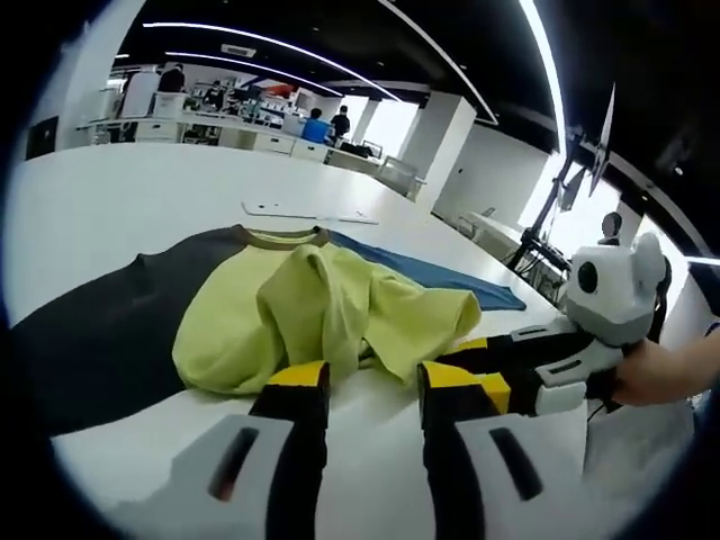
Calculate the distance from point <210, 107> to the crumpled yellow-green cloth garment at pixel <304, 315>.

579.5 cm

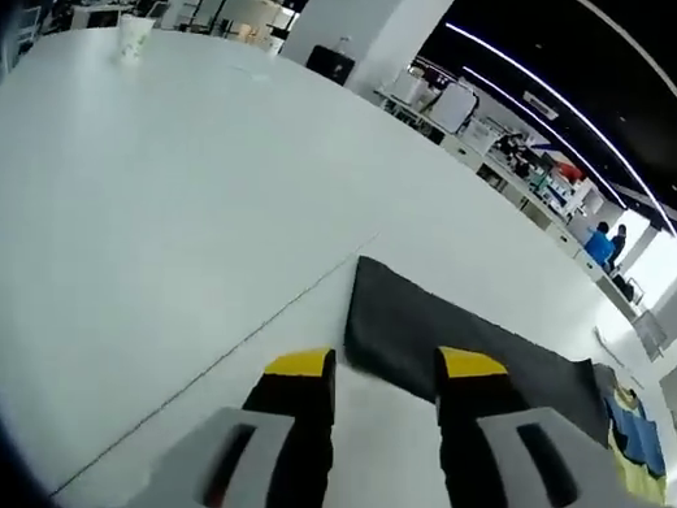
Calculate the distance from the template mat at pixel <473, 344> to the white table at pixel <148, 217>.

22.8 cm

